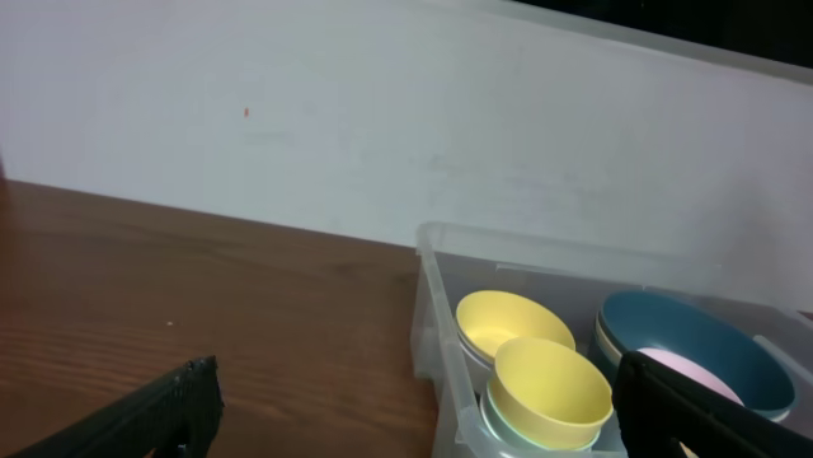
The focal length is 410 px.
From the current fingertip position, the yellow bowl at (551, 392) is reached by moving 3.9 inches right, 6.0 inches down and 5.3 inches forward.
